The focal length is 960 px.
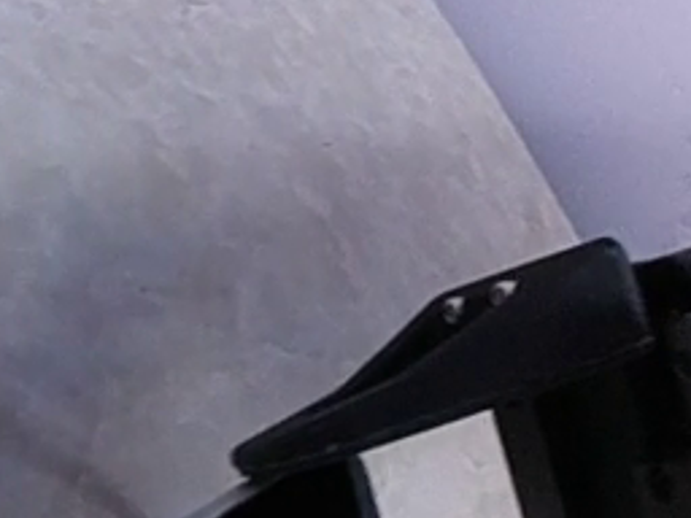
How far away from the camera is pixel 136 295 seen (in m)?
0.30

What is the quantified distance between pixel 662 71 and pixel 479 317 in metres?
0.58

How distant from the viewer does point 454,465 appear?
396 millimetres

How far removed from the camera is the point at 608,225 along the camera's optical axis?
29.05 inches

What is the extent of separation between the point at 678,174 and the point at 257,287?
1.517ft

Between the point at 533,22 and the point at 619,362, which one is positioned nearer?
the point at 619,362

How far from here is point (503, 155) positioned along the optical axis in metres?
0.64

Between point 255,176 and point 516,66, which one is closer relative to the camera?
point 255,176

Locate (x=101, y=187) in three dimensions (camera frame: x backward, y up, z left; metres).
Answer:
(-0.314, 0.025, 0.081)

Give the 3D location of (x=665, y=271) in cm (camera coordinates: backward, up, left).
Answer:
(-18.6, -0.1, -6.5)

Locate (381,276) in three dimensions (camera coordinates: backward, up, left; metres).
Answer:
(-0.426, -0.008, -0.016)

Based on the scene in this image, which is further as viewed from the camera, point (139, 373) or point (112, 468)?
point (139, 373)

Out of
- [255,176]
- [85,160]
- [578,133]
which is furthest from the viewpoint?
[578,133]

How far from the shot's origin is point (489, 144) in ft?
2.06

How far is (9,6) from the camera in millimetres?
327

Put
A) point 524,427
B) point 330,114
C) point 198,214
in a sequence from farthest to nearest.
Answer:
point 330,114
point 198,214
point 524,427

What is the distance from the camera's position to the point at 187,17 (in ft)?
1.36

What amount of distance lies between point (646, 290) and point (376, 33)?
41.3 centimetres

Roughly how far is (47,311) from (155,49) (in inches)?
6.08

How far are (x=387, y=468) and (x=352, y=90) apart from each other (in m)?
0.23

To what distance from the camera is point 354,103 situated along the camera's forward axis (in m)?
0.50

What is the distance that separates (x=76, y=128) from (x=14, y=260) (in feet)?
0.23

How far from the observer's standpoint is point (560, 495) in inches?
8.36
